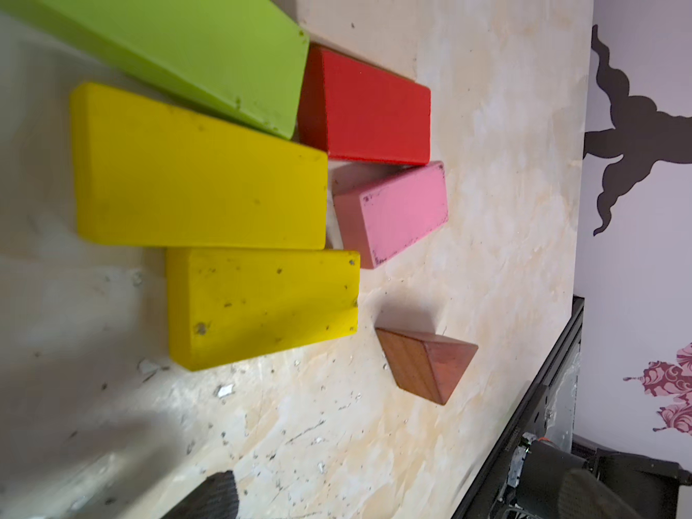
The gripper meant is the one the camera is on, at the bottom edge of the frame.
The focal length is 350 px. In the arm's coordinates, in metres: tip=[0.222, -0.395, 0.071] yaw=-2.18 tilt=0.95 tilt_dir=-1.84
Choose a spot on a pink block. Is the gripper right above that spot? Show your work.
Pink block: pixel (393, 213)
Spot straight below the gripper: (274, 424)
Gap right in the image ≈ 0.050 m
Gap up in the image ≈ 0.072 m
Image right, in the arm's axes = (cos(yaw), sin(yaw)) = (cos(-2.18), sin(-2.18)) = (-0.572, -0.820)
Image up, in the arm's axes = (-sin(yaw), cos(yaw)) = (0.820, -0.572)
Move = gap right × image right + gap up × image up = 0.050 × (-0.572, -0.820) + 0.072 × (0.820, -0.572) = (0.030, -0.082) m
New position = tip + move = (0.222, -0.395) + (0.030, -0.082) = (0.252, -0.477) m
Distance to move = √(0.030² + (-0.082)²) = 0.087 m
Lined up (within 0.02 m)? 0.087 ≥ 0.02, so no
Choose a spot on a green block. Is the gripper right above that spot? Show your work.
Green block: pixel (173, 48)
Spot straight below the gripper: (274, 424)
Gap right in the image ≈ -0.029 m
Gap up in the image ≈ 0.104 m
Image right, in the arm's axes = (cos(yaw), sin(yaw)) = (cos(-2.18), sin(-2.18)) = (-0.572, -0.820)
Image up, in the arm's axes = (-sin(yaw), cos(yaw)) = (0.820, -0.572)
Move = gap right × image right + gap up × image up = -0.029 × (-0.572, -0.820) + 0.104 × (0.820, -0.572) = (0.102, -0.036) m
New position = tip + move = (0.222, -0.395) + (0.102, -0.036) = (0.324, -0.431) m
Distance to move = √(0.102² + (-0.036)²) = 0.108 m
Lined up (within 0.02 m)? 0.108 ≥ 0.02, so no
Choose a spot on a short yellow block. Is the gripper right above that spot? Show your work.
Short yellow block: pixel (266, 306)
Spot straight below the gripper: (274, 424)
Gap right in the image ≈ -0.010 m
Gap up in the image ≈ 0.046 m
Image right, in the arm's axes = (cos(yaw), sin(yaw)) = (cos(-2.18), sin(-2.18)) = (-0.572, -0.820)
Image up, in the arm's axes = (-sin(yaw), cos(yaw)) = (0.820, -0.572)
Move = gap right × image right + gap up × image up = -0.010 × (-0.572, -0.820) + 0.046 × (0.820, -0.572) = (0.043, -0.018) m
New position = tip + move = (0.222, -0.395) + (0.043, -0.018) = (0.265, -0.413) m
Distance to move = √(0.043² + (-0.018)²) = 0.047 m
Lined up (within 0.02 m)? 0.047 ≥ 0.02, so no
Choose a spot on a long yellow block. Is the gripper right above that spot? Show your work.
Long yellow block: pixel (195, 171)
Spot straight below the gripper: (274, 424)
Gap right in the image ≈ -0.027 m
Gap up in the image ≈ 0.080 m
Image right, in the arm's axes = (cos(yaw), sin(yaw)) = (cos(-2.18), sin(-2.18)) = (-0.572, -0.820)
Image up, in the arm's axes = (-sin(yaw), cos(yaw)) = (0.820, -0.572)
Move = gap right × image right + gap up × image up = -0.027 × (-0.572, -0.820) + 0.080 × (0.820, -0.572) = (0.081, -0.024) m
New position = tip + move = (0.222, -0.395) + (0.081, -0.024) = (0.303, -0.419) m
Distance to move = √(0.081² + (-0.024)²) = 0.084 m
Lined up (within 0.02 m)? 0.084 ≥ 0.02, so no
